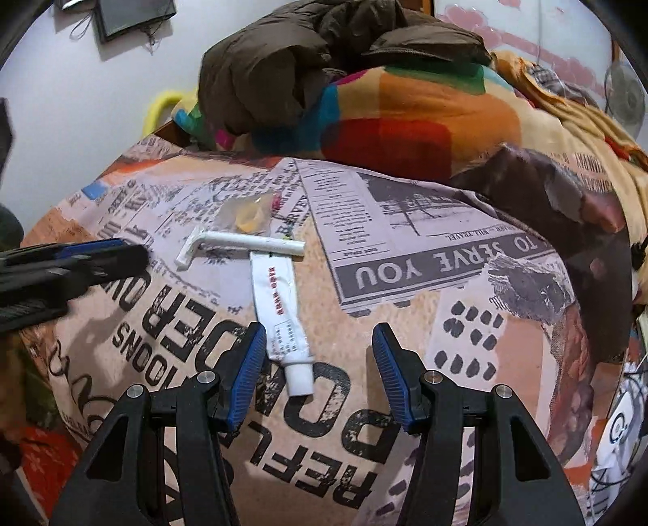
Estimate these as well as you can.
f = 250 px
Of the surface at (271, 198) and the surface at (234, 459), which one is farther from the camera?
The surface at (271, 198)
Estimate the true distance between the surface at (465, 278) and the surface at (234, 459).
178mm
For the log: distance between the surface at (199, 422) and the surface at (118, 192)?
398mm
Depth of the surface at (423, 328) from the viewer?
131mm
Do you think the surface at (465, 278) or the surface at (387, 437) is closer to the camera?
The surface at (387, 437)
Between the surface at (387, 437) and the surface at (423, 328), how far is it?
64mm
